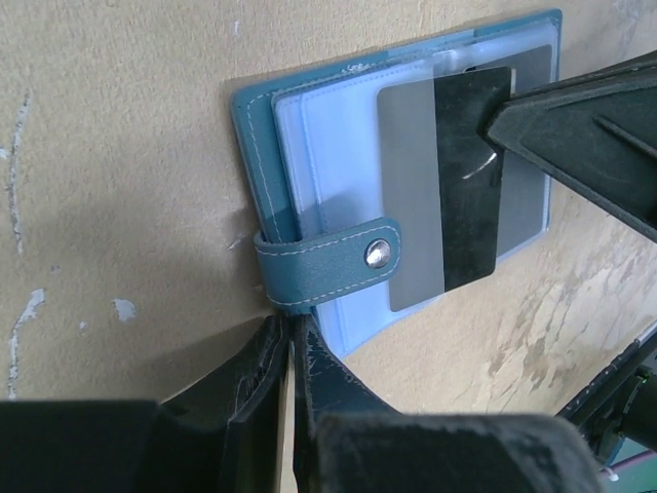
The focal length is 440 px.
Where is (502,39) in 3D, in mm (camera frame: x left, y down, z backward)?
(-66, -79, -169)

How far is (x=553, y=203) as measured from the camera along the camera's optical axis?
24.6 cm

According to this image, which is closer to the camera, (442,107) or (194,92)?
(194,92)

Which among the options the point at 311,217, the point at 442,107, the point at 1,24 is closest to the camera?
the point at 1,24

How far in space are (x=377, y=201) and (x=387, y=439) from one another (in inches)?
4.74

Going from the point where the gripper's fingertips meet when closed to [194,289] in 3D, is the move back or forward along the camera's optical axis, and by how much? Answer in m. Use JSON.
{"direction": "back", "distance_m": 0.018}

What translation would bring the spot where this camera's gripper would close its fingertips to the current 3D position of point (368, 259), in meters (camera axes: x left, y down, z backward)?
(-0.024, -0.022, 0.013)

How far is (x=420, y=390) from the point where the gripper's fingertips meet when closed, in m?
0.10

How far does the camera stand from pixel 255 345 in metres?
0.11

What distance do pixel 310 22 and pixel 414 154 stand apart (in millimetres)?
54

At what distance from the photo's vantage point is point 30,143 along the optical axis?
0.10m

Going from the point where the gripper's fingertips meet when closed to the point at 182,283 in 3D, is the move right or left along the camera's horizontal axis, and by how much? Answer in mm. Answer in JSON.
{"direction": "left", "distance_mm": 30}

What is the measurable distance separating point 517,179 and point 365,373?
0.345 feet

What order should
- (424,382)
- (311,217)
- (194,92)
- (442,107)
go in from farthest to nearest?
(424,382)
(442,107)
(311,217)
(194,92)

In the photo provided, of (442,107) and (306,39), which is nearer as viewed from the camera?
(306,39)

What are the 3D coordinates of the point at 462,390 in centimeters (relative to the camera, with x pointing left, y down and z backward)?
(-7.5, 8.0, -24.7)

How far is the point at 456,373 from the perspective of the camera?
0.24 m

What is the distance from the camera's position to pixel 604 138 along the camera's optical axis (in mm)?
158

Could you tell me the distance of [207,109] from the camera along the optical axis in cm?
11.7

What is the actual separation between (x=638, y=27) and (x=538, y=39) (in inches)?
4.33

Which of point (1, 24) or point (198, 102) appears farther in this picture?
point (198, 102)

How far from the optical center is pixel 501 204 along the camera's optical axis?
0.19 m

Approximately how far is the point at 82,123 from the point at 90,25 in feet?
0.07

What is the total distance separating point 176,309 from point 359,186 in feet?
0.22

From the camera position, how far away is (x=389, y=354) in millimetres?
196

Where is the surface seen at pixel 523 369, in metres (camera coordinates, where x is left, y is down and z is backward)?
(-0.125, 0.079, -0.286)

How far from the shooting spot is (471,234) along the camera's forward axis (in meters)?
0.18
